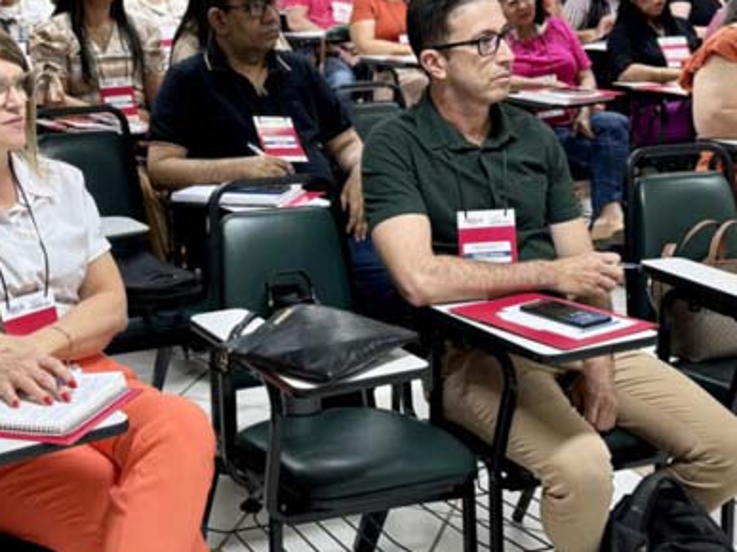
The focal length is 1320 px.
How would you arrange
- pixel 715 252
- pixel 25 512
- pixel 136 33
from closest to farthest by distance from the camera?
1. pixel 25 512
2. pixel 715 252
3. pixel 136 33

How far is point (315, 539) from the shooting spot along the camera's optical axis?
10.2 feet

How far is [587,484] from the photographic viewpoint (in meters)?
2.47

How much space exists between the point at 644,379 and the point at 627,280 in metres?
0.53

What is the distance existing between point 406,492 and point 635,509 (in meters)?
0.42

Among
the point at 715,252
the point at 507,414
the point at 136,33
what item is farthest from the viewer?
the point at 136,33

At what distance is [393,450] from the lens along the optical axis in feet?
8.14

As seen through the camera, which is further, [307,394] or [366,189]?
[366,189]

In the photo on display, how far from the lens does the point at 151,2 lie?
5.56 metres

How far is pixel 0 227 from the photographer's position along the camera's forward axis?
2410 millimetres

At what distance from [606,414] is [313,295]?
64cm

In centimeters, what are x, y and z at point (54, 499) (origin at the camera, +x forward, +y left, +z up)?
(212, 50, -36)

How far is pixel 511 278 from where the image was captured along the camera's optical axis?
8.82ft

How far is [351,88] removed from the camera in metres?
5.08

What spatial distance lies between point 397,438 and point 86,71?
2612 mm

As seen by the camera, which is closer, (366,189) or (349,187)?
(366,189)

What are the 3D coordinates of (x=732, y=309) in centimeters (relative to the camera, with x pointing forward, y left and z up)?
(280, -76, -7)

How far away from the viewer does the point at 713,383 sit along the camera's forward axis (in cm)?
294

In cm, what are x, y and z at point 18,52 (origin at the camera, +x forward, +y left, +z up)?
(251, 68, 43)

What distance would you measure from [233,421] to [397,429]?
34 cm

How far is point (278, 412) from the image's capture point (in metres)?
2.33

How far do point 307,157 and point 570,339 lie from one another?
5.32 feet
